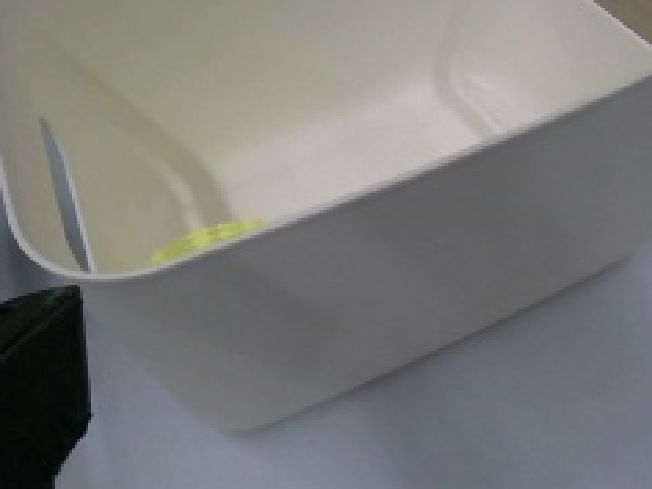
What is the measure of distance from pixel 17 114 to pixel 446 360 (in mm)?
206

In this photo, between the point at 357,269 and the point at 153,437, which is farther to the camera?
the point at 153,437

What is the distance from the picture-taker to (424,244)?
18.8cm

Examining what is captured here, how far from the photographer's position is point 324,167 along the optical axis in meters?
0.35

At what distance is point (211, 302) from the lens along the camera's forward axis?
0.17 metres

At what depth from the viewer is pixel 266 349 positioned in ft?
0.67

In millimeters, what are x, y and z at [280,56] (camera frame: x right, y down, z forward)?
(-25, -102, 329)

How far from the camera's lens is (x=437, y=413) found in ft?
0.88

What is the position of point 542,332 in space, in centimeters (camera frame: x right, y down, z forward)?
(10.3, 4.2, 28.5)

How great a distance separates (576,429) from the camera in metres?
0.26

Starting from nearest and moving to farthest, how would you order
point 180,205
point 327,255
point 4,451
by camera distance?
point 4,451
point 327,255
point 180,205

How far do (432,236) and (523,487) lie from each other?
12.9 cm

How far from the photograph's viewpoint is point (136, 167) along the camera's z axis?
0.33m

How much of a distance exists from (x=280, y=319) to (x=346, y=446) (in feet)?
0.33

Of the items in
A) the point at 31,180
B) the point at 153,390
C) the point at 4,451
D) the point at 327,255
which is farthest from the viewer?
the point at 153,390

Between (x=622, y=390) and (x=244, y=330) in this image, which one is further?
(x=622, y=390)

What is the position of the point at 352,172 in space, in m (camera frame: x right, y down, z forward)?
(0.015, -0.042, 0.351)

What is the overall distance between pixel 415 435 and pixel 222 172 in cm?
18.6

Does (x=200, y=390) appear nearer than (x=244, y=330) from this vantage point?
No

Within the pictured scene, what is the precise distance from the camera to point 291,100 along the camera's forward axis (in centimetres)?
35.2

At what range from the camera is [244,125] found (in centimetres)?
35.1

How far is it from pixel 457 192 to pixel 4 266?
0.910ft

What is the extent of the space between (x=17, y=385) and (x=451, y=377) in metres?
0.23
